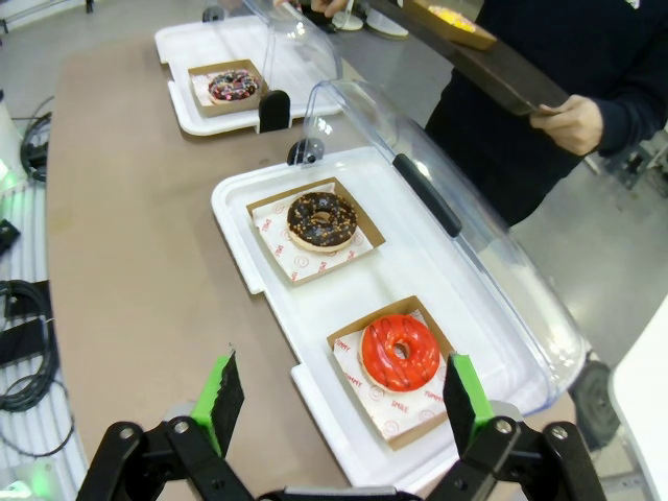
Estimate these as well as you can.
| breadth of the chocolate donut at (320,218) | 0.090 meters |
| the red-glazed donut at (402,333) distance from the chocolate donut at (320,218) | 0.184 meters |
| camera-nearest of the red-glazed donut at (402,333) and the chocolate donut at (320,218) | the red-glazed donut |
